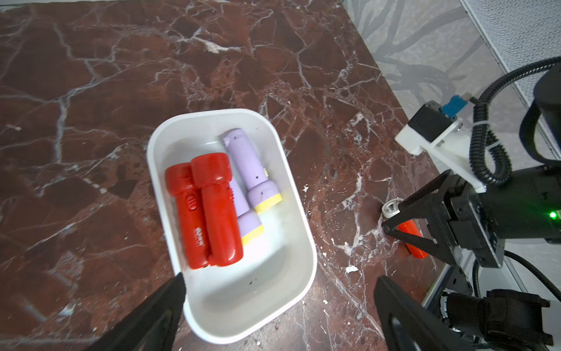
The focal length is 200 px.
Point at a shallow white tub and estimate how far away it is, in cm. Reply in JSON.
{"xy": [238, 295], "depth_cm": 27.1}
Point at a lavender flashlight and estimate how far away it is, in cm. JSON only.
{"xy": [263, 194], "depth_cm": 27.5}
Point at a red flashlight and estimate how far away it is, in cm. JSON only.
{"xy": [211, 168], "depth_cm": 22.8}
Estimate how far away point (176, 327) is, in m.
0.088
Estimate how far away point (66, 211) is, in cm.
22.6
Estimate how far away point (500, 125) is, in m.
0.476
